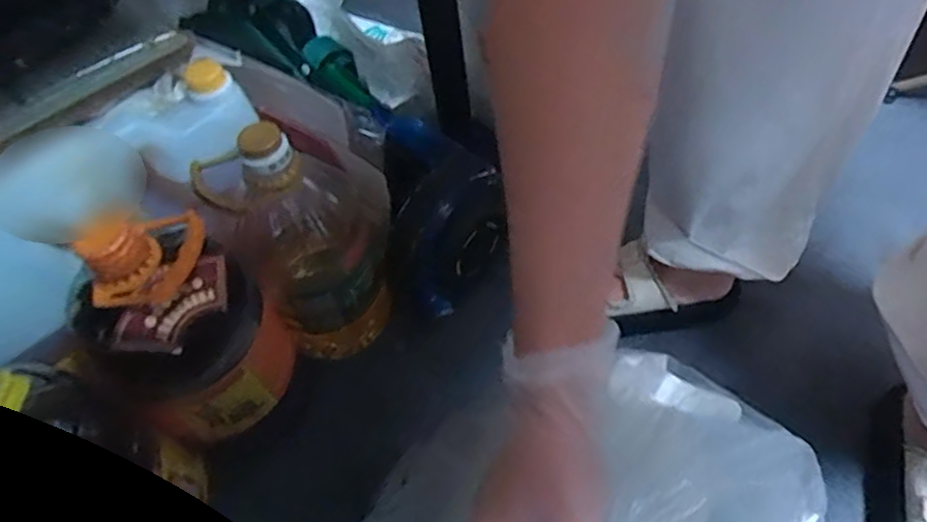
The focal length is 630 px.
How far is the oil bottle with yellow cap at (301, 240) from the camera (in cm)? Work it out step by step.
Opposite edges: (238, 135), (377, 337)
Actual span: about 28.2 cm
Apparent span = sqrt((377 - 238)^2 + (337 - 135)^2) = 245 px
Distance = focal length * actual span / apparent span = 630 * 28.2 / 245 = 72.5 cm
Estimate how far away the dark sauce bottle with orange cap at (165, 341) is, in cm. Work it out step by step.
Opposite edges: (63, 361), (294, 361)
Actual span: about 22.1 cm
Apparent span = 294 - 63 = 231 px
Distance = focal length * actual span / apparent span = 630 * 22.1 / 231 = 60.3 cm
